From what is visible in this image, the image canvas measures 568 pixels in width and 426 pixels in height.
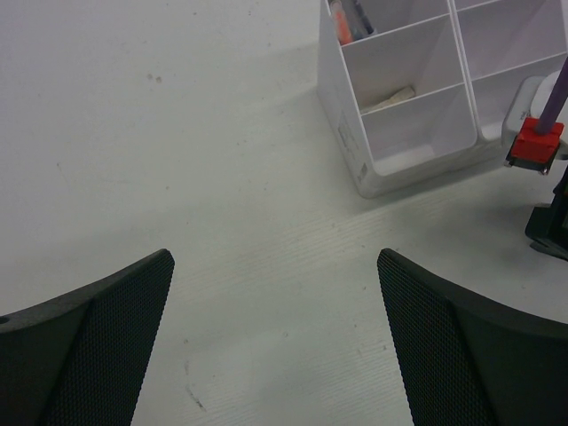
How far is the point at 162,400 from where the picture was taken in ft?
1.008

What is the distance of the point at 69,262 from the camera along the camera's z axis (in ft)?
1.118

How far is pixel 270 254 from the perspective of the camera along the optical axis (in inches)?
13.35

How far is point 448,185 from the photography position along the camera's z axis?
1.161ft

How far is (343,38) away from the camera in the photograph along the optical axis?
0.261 metres

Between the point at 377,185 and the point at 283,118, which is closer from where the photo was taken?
the point at 377,185

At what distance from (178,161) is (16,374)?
31.8cm

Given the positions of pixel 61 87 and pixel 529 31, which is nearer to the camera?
pixel 529 31

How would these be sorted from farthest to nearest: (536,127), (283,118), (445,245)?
1. (283,118)
2. (445,245)
3. (536,127)

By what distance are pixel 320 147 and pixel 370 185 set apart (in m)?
0.081

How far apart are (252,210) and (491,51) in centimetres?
28.5

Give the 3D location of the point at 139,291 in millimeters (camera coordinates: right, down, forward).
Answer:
(-52, 26, 120)

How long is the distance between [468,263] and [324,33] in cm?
24.9

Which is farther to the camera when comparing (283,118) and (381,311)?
(283,118)

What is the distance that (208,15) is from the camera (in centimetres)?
41.3

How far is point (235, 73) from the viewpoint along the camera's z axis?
392 millimetres

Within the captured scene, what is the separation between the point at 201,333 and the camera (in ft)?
1.055

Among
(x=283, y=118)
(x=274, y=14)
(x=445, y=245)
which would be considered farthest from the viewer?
(x=274, y=14)

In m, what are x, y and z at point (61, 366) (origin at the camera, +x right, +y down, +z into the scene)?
(-0.053, 0.035, 0.079)

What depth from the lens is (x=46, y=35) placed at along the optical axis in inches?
16.11

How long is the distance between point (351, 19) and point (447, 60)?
88 millimetres

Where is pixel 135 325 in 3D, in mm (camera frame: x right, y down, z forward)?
(-52, 37, 115)

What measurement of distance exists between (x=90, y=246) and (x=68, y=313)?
0.299 meters
